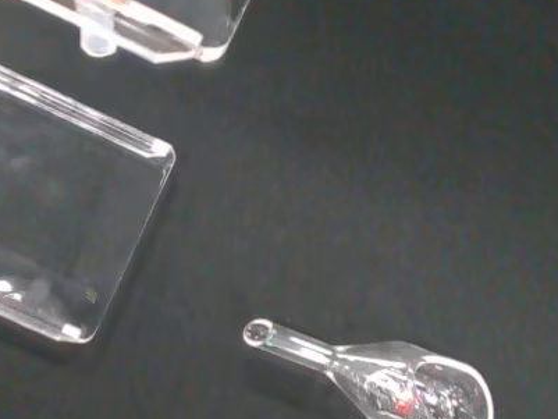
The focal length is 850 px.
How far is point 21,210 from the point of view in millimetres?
334

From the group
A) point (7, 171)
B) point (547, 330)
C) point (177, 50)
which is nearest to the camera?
point (177, 50)

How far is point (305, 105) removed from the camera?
1.316 ft

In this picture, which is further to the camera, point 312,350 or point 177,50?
point 312,350

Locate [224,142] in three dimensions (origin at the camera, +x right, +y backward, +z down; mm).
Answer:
(-24, -379, -30)

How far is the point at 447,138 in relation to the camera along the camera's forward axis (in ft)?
1.380

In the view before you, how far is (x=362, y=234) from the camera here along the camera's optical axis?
384 millimetres

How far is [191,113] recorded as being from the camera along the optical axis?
37.9 centimetres

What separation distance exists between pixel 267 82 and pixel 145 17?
9.14 inches

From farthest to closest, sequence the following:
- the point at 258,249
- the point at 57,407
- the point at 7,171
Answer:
the point at 258,249 → the point at 7,171 → the point at 57,407

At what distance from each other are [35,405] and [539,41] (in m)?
0.320

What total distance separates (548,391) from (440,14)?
0.196 metres

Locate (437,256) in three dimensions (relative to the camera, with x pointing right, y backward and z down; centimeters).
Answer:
(7.2, -39.2, 2.2)

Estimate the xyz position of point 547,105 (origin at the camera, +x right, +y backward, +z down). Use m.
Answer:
(0.137, -0.450, -0.053)

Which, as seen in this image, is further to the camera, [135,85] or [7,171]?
[135,85]

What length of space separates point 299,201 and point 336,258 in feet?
0.099

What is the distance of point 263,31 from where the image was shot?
16.13 inches

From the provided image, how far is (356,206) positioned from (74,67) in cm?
14.0

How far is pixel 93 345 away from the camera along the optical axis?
32.4 cm

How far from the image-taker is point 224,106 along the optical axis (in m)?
0.386

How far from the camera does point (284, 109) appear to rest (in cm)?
39.6

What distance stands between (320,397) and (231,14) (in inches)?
8.24

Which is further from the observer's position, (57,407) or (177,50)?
(57,407)
